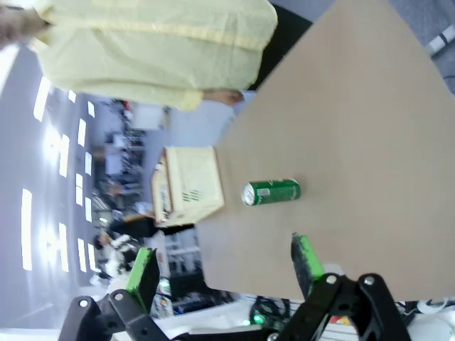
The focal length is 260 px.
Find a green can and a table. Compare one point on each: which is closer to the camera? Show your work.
Green can: pixel (271, 192), depth ~ 53.8 cm
Table: pixel (355, 128), depth ~ 43.3 cm
Comparison: 43.3 < 53.8
Answer: table
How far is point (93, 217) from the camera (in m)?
4.901
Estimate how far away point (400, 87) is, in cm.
33.7
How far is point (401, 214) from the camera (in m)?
0.354
